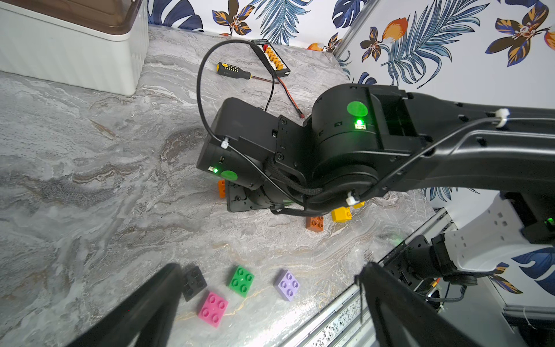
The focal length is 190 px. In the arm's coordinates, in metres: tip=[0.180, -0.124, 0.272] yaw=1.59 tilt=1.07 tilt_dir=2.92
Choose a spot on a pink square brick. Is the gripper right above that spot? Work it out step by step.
Pink square brick: pixel (214, 306)
Spot straight below the gripper: (205, 286)
Offset right in the image ≈ 0.017 m
Offset up in the image ≈ -0.023 m
Image right, in the arm's axes = (cos(yaw), sin(yaw)) = (cos(1.59), sin(1.59)) = (-0.019, 1.000)
Image up, in the arm's axes = (-sin(yaw), cos(yaw)) = (-1.000, -0.019)
Move = offset right × image right + offset up × image up = 0.017 × (-0.019, 1.000) + (-0.023) × (-1.000, -0.019) = (0.023, 0.017) m
Goal = tip + move = (0.180, -0.124) + (0.023, 0.017) = (0.203, -0.107) m
Length of the move = √(0.023² + 0.017²) = 0.029 m
Lined up (within 0.02 m)? 0.029 ≥ 0.02, so no
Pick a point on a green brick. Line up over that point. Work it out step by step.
Green brick: pixel (241, 281)
Spot straight below the gripper: (205, 286)
Offset right in the image ≈ 0.053 m
Offset up in the image ≈ 0.008 m
Image right, in the arm's axes = (cos(yaw), sin(yaw)) = (cos(1.59), sin(1.59)) = (-0.019, 1.000)
Image up, in the arm's axes = (-sin(yaw), cos(yaw)) = (-1.000, -0.019)
Move = offset right × image right + offset up × image up = 0.053 × (-0.019, 1.000) + 0.008 × (-1.000, -0.019) = (-0.009, 0.053) m
Goal = tip + move = (0.180, -0.124) + (-0.009, 0.053) = (0.171, -0.071) m
Length of the move = √((-0.009)² + 0.053²) = 0.054 m
Lined up to begin with (within 0.02 m)? 0.054 ≥ 0.02, so no
